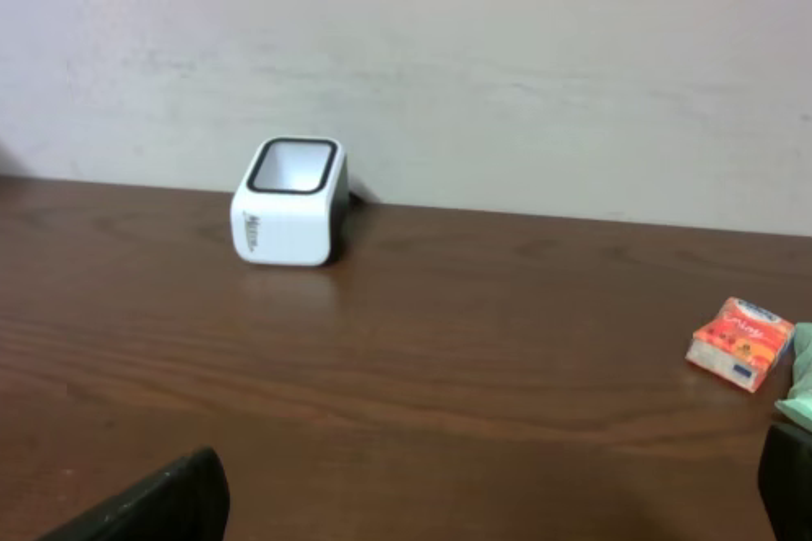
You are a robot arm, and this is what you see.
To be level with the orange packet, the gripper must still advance 259mm.
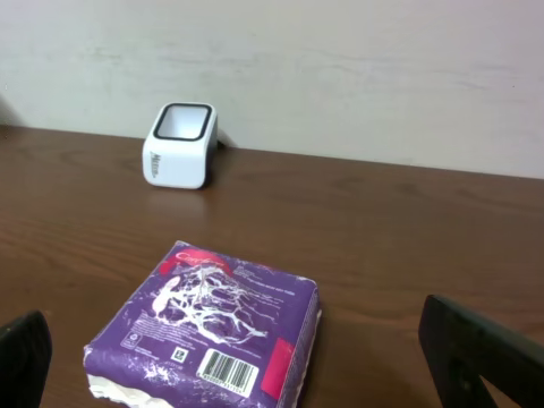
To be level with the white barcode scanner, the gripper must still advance 382mm.
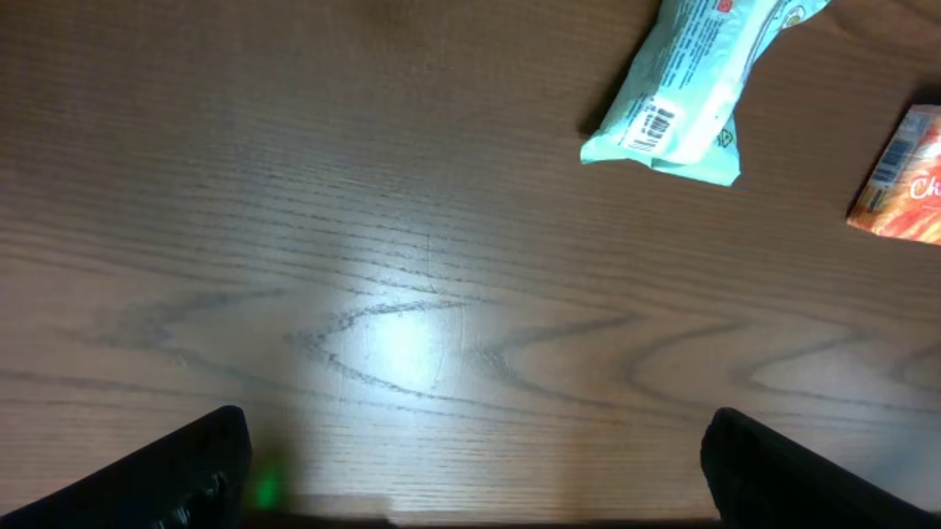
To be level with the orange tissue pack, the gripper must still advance 203mm.
